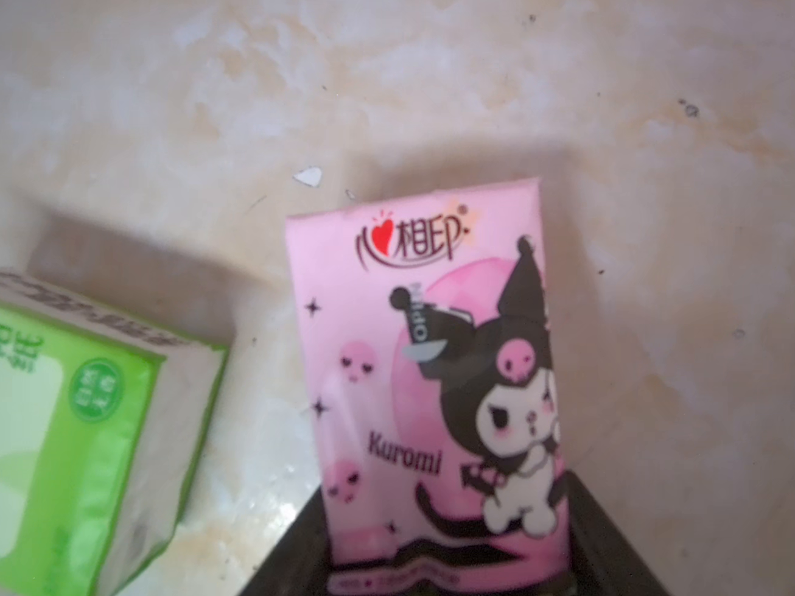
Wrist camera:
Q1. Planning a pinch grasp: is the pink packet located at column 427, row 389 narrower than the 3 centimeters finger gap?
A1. No

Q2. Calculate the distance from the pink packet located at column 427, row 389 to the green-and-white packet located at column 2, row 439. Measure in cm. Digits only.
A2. 9.1

